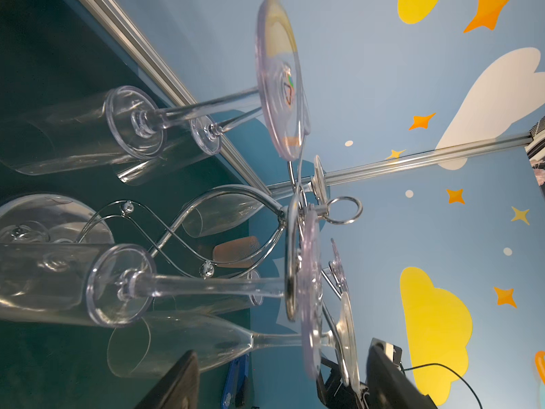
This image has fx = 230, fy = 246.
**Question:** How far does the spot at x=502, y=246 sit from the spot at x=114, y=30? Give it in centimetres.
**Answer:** 102.1 cm

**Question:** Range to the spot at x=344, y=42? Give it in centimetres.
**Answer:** 44.6 cm

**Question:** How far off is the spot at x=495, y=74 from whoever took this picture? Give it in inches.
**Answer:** 20.1 in

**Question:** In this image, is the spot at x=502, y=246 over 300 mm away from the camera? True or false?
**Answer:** true

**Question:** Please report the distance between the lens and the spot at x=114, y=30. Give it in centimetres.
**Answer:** 37.7 cm

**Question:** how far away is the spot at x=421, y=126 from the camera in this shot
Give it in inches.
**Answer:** 25.9 in

